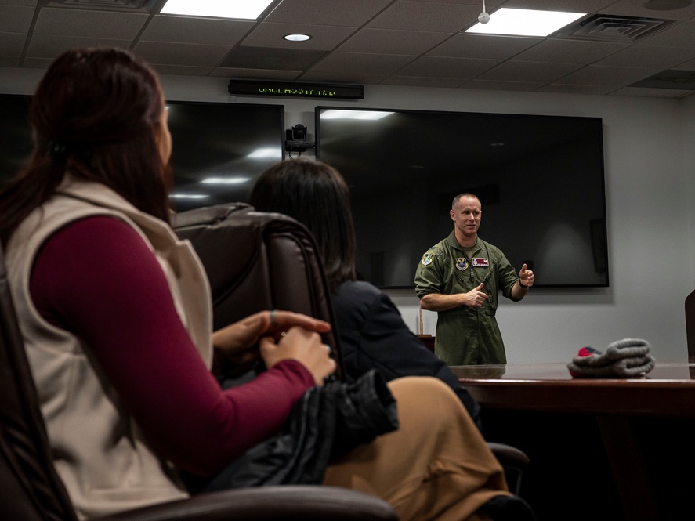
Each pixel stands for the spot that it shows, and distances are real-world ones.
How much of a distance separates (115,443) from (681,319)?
6770 millimetres

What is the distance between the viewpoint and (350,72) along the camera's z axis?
613 cm

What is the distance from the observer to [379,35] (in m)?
5.31

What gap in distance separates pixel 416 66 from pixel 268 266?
484 cm

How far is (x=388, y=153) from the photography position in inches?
248

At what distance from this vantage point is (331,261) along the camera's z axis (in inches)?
69.7

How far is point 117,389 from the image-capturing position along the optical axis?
1.01 meters

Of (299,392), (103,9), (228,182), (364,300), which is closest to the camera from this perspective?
(299,392)

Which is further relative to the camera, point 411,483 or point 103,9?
point 103,9

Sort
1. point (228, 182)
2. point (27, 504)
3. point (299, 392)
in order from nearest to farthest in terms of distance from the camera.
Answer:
point (27, 504)
point (299, 392)
point (228, 182)

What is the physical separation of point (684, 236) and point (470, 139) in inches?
82.5

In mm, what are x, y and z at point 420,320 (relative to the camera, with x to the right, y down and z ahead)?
(531, 434, 6234)

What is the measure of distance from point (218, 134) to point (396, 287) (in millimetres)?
1682

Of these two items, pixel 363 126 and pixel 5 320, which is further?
pixel 363 126

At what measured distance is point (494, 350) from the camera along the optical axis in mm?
5170

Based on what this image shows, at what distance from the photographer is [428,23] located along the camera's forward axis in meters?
5.09

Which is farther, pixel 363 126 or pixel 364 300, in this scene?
pixel 363 126

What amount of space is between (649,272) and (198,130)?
12.5 ft

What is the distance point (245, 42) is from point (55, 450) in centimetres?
467

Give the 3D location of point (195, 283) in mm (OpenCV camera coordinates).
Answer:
(-206, 31, 1159)

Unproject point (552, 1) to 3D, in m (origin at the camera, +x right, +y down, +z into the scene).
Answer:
(1.15, -1.46, 4.80)

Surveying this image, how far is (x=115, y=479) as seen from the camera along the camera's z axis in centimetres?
103

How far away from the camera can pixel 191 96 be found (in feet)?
20.1
